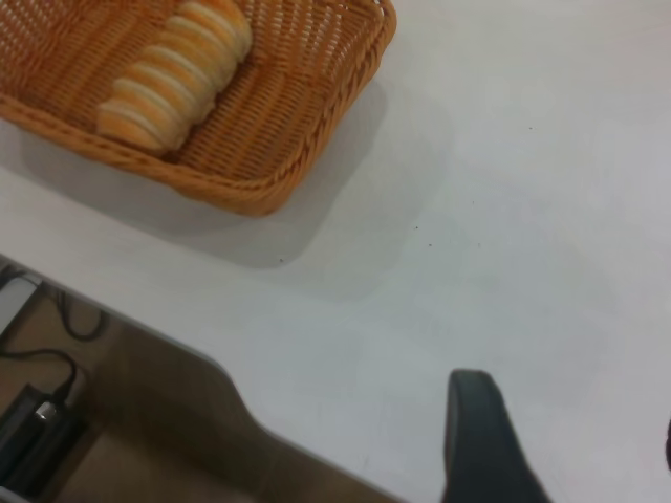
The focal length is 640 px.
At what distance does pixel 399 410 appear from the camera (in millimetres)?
411

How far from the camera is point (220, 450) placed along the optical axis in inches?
46.07

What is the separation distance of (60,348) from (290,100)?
0.945 m

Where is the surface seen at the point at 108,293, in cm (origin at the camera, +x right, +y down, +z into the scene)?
(-15.2, 2.5, 43.8)

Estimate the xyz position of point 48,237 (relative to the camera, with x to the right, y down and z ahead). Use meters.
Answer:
(-0.199, -0.014, 0.455)

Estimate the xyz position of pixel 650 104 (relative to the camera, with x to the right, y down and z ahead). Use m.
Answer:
(0.262, -0.125, 0.528)

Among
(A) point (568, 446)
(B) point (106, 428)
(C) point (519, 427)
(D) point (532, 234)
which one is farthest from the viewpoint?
(B) point (106, 428)

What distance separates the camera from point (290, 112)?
0.495 m

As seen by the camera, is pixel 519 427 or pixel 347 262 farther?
pixel 347 262

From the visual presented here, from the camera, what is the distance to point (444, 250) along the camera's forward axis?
1.517 ft

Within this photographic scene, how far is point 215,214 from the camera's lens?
0.468 metres

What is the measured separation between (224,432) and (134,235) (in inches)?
31.59

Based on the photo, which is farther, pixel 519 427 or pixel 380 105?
pixel 380 105

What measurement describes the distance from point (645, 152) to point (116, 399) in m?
1.017

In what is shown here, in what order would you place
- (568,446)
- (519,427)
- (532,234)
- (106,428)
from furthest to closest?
(106,428) → (532,234) → (568,446) → (519,427)

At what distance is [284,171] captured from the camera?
0.376m

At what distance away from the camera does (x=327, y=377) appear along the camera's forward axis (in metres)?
0.419

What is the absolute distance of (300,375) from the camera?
0.419 meters

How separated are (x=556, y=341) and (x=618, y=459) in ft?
0.268

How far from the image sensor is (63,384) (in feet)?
3.966

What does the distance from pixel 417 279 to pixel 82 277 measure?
0.233 metres

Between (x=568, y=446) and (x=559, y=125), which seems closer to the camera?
(x=568, y=446)

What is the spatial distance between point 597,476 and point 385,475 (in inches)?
5.19
